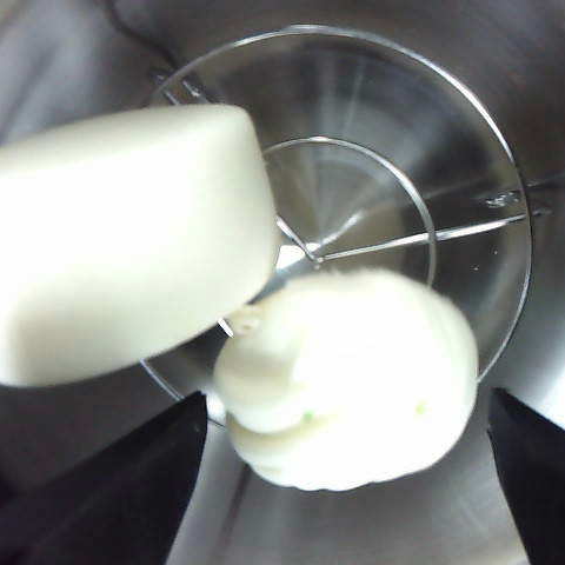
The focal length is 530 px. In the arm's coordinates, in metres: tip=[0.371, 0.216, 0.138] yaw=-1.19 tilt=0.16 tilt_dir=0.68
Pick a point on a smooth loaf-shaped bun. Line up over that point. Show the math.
Smooth loaf-shaped bun: pixel (104, 259)
Going straight down, the gripper lands at: (351, 408)
Gap right in the picture ≈ -0.040 m
Gap up in the picture ≈ 0.040 m
Picture right, in the arm's axes = (cos(yaw), sin(yaw)) = (cos(-1.19), sin(-1.19)) = (0.372, -0.928)
Picture up, in the arm's axes = (-sin(yaw), cos(yaw)) = (0.928, 0.372)
Move = gap right * picture right + gap up * picture up = -0.040 * (0.372, -0.928) + 0.040 * (0.928, 0.372) = (0.022, 0.052) m
Target = tip + move = (0.371, 0.216) + (0.022, 0.052) = (0.393, 0.268) m
Distance to move = sqrt(0.022^2 + 0.052^2) = 0.056 m
Already lined up (within 0.02 m)? 0.056 >= 0.02, so no
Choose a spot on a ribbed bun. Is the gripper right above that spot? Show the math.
Ribbed bun: pixel (350, 376)
Going straight down, the gripper lands at: (351, 408)
Gap right in the picture ≈ 0.000 m
Gap up in the picture ≈ 0.011 m
Picture right, in the arm's axes = (cos(yaw), sin(yaw)) = (cos(-1.19), sin(-1.19)) = (0.372, -0.928)
Picture up, in the arm's axes = (-sin(yaw), cos(yaw)) = (0.928, 0.372)
Move = gap right * picture right + gap up * picture up = 0.000 * (0.372, -0.928) + 0.011 * (0.928, 0.372) = (0.010, 0.004) m
Target = tip + move = (0.371, 0.216) + (0.010, 0.004) = (0.381, 0.220) m
Distance to move = sqrt(0.010^2 + 0.004^2) = 0.011 m
Lined up (within 0.02 m)? 0.011 < 0.02, so yes
